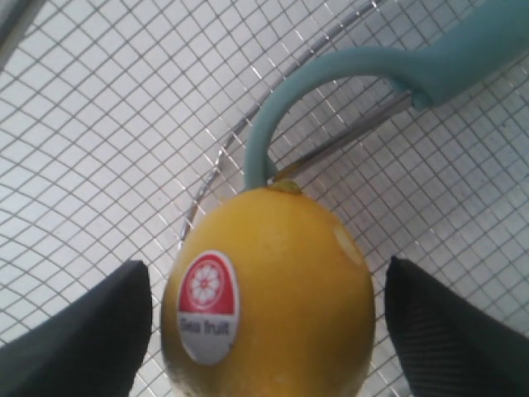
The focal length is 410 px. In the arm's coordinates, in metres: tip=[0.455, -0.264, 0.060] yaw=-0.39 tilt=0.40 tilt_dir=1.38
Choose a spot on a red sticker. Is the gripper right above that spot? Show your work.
Red sticker: pixel (207, 302)
Spot straight below the gripper: (268, 288)
Gap right in the picture ≈ -0.011 m
Gap up in the picture ≈ 0.004 m
Picture right, in the arm's axes = (cos(yaw), sin(yaw)) = (cos(-0.39), sin(-0.39)) = (0.925, -0.380)
Picture up, in the arm's axes = (-sin(yaw), cos(yaw)) = (0.380, 0.925)
Move = gap right * picture right + gap up * picture up = -0.011 * (0.925, -0.380) + 0.004 * (0.380, 0.925) = (-0.009, 0.008) m
Goal = tip + move = (0.455, -0.264) + (-0.009, 0.008) = (0.446, -0.256) m
Length of the move = sqrt((-0.009)^2 + 0.008^2) = 0.012 m
Lined up (within 0.02 m)? 0.012 < 0.02, so yes
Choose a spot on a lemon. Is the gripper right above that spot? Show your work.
Lemon: pixel (269, 289)
Spot straight below the gripper: (268, 288)
Gap right in the picture ≈ 0.002 m
Gap up in the picture ≈ 0.007 m
Picture right, in the arm's axes = (cos(yaw), sin(yaw)) = (cos(-0.39), sin(-0.39)) = (0.925, -0.380)
Picture up, in the arm's axes = (-sin(yaw), cos(yaw)) = (0.380, 0.925)
Move = gap right * picture right + gap up * picture up = 0.002 * (0.925, -0.380) + 0.007 * (0.380, 0.925) = (0.005, 0.006) m
Goal = tip + move = (0.455, -0.264) + (0.005, 0.006) = (0.460, -0.258) m
Length of the move = sqrt(0.005^2 + 0.006^2) = 0.008 m
Lined up (within 0.02 m)? 0.008 < 0.02, so yes
